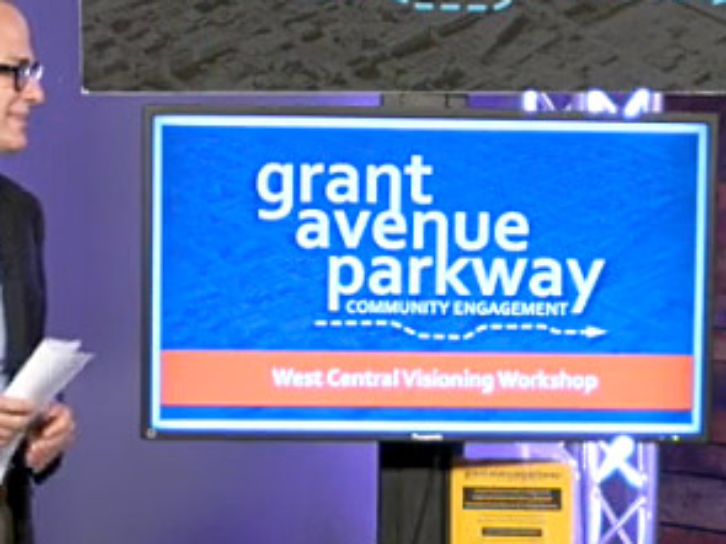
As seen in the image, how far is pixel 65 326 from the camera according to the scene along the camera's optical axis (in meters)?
6.21

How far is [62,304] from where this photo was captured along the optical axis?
6.21 metres

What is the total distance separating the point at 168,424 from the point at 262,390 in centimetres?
12

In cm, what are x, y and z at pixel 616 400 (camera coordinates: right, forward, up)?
(30, 289, -15)

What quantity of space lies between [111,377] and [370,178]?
3480mm

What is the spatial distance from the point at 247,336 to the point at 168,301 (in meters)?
0.10

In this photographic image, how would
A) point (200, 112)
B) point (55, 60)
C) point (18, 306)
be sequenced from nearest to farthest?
point (200, 112)
point (18, 306)
point (55, 60)

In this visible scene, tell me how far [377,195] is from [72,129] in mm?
3405

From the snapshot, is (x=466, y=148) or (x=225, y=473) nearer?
(x=466, y=148)

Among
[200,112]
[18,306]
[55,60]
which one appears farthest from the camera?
[55,60]

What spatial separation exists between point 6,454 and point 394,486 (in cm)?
59

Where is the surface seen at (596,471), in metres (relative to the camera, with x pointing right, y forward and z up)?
(0.52, 5.47, -0.45)

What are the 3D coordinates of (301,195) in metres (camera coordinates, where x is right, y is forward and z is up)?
(-0.07, 2.88, 0.09)

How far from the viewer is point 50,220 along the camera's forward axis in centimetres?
617

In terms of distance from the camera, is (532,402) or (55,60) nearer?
(532,402)

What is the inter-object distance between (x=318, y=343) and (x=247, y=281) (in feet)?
0.36

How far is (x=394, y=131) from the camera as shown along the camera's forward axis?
2.86m

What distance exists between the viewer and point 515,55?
2.91 meters

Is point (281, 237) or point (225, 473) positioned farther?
point (225, 473)

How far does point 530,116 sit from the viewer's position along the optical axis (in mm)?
2869

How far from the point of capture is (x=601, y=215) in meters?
2.89

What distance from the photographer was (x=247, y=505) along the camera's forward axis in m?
6.51

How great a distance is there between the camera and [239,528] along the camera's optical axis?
21.3 ft
